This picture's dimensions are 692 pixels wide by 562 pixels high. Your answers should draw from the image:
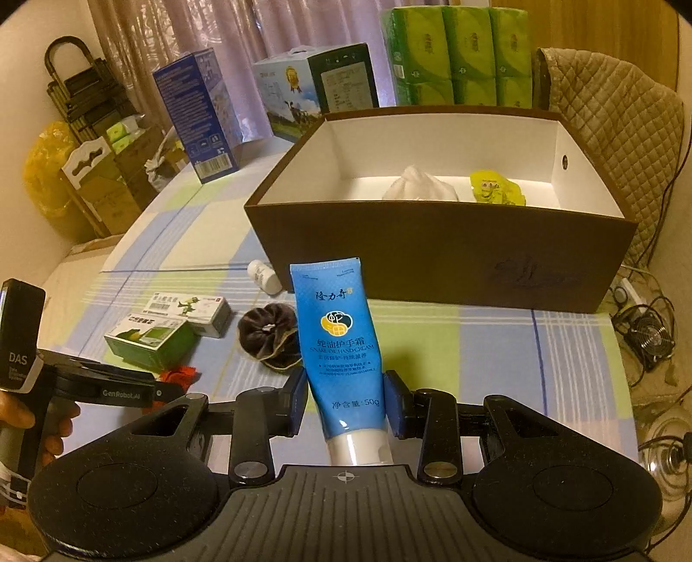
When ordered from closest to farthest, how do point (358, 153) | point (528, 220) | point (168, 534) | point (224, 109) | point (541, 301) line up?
point (168, 534), point (528, 220), point (541, 301), point (358, 153), point (224, 109)

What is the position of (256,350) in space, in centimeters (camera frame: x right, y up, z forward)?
(-8.0, -4.6, 28.3)

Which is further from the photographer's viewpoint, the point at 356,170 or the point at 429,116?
the point at 356,170

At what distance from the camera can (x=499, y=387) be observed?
0.786 ft

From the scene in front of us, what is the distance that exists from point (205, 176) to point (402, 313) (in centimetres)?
54.2

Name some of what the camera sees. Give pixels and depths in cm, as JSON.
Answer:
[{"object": "blue tube", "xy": [342, 346], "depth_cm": 15.0}, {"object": "brown box", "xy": [433, 255], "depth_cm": 26.2}]

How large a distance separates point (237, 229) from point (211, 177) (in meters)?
0.24

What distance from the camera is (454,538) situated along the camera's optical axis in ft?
0.13

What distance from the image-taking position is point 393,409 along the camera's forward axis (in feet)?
0.35

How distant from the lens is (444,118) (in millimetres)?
374

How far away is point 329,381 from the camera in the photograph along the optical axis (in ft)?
0.46

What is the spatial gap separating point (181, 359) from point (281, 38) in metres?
1.50

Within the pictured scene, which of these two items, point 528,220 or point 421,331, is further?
point 421,331

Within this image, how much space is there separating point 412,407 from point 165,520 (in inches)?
3.03

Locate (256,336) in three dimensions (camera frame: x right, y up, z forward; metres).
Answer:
(-0.079, -0.033, 0.282)

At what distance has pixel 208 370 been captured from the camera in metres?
0.31

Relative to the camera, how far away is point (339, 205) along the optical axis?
24.5cm

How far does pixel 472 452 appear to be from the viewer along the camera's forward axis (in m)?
0.20
